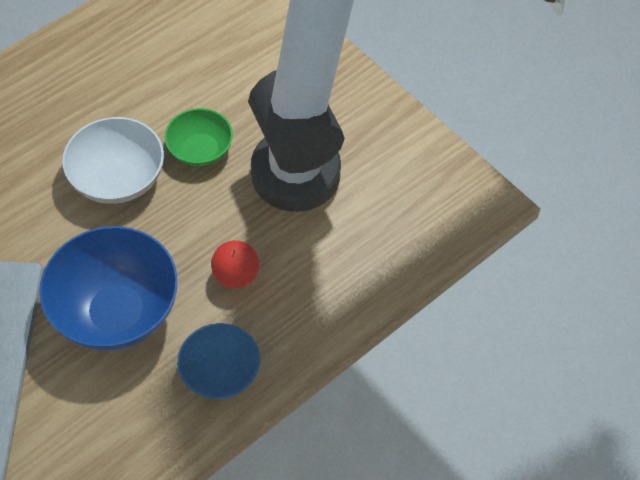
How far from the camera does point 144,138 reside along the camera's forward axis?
5.262 ft

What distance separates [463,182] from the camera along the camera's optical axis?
1.607 m

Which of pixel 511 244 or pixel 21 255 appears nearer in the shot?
pixel 21 255

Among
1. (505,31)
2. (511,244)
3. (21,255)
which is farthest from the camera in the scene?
(505,31)

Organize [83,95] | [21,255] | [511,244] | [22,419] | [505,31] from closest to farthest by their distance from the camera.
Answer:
[22,419]
[21,255]
[83,95]
[511,244]
[505,31]

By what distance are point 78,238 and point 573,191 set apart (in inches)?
54.99

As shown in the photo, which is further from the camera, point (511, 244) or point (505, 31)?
point (505, 31)

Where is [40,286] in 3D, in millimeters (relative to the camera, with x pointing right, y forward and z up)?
(-354, 1427, -59)

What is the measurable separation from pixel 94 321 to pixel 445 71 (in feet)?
4.824

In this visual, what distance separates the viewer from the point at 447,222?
61.85 inches

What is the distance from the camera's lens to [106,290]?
1.501 metres

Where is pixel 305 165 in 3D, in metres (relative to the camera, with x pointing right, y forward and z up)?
(-0.019, 1.497, 0.099)

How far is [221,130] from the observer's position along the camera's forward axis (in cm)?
162.8

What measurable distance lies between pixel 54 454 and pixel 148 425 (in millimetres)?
119

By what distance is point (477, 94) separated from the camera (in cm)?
268.3

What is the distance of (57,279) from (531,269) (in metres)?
1.255

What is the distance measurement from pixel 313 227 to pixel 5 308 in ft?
1.396

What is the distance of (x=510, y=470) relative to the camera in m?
2.198

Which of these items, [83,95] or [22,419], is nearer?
[22,419]

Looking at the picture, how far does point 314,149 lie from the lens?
4.837ft

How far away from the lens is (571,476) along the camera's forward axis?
2.193 m

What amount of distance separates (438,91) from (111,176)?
4.136 ft

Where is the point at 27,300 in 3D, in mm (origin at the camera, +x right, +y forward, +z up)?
(-384, 1482, -79)
